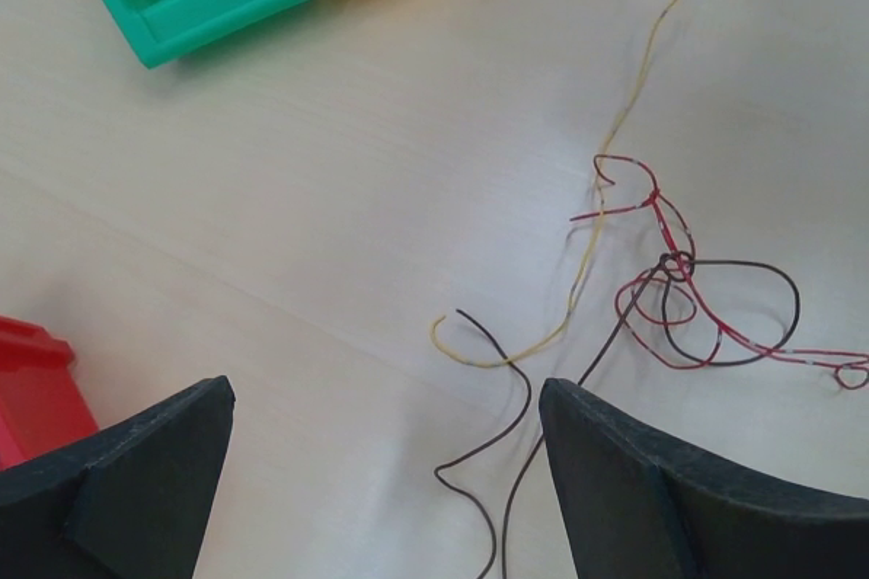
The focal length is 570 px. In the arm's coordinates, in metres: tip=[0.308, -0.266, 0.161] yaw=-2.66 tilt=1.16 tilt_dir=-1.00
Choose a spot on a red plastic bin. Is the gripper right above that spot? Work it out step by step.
Red plastic bin: pixel (3, 364)
Where the gripper would land: (454, 433)
Offset right in the image: about -0.215 m
Offset up in the image: about 0.033 m
Image right, in the arm's axes = (cos(yaw), sin(yaw)) = (cos(-2.66), sin(-2.66)) = (-0.886, -0.463)
Image up, in the arm's axes = (-sin(yaw), cos(yaw)) = (0.463, -0.886)
Move = offset right * image right + offset up * image up = -0.215 * (-0.886, -0.463) + 0.033 * (0.463, -0.886) = (0.206, 0.070) m
Target = tip + move = (0.308, -0.266) + (0.206, 0.070) = (0.514, -0.196) m
Length of the move = sqrt(0.206^2 + 0.070^2) = 0.218 m
Lined up (within 0.02 m)? 0.218 >= 0.02, so no
